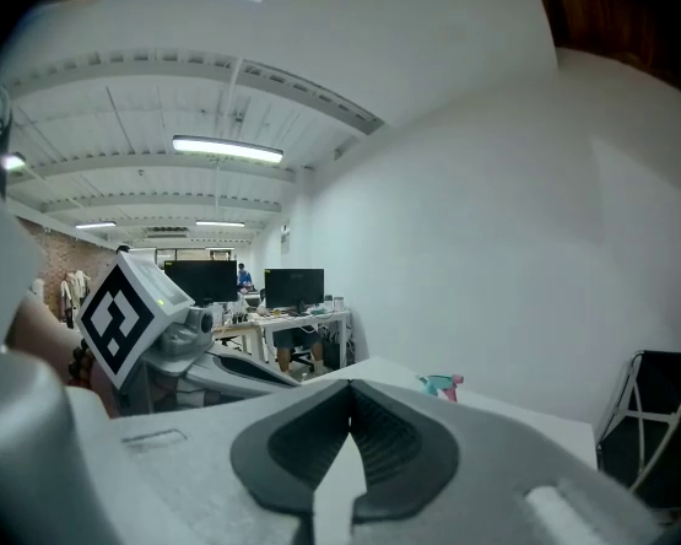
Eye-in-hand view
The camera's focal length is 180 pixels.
Query: Tell me the distance from the camera to the spot at pixel 314,211. In feet, please. A rough figure will do.
Result: about 9 feet
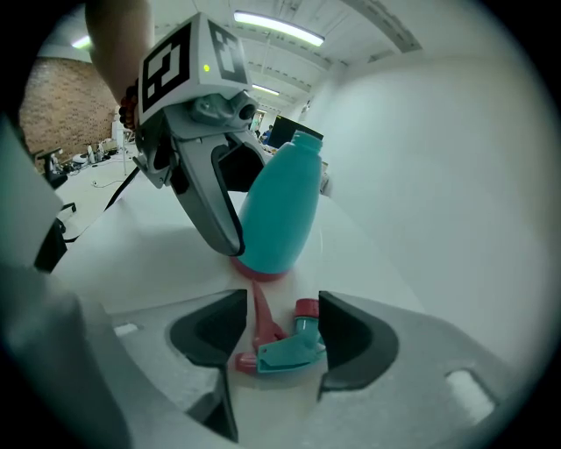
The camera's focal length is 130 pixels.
Query: Tell me the distance from the camera to the spot at pixel 329,119. In feet, please. A rough figure will do.
Result: about 6 feet
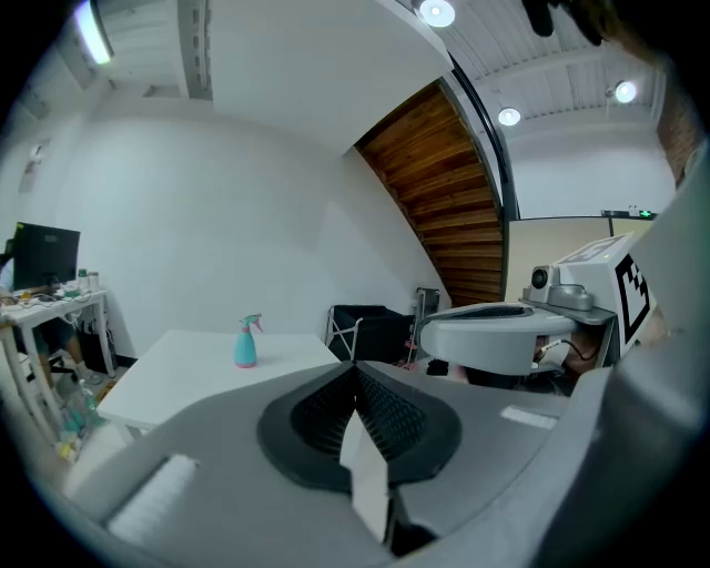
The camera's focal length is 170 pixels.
Query: Tell me the distance from the camera to the spot at pixel 224,252. In feet, please. A rough figure will do.
Result: about 4 feet
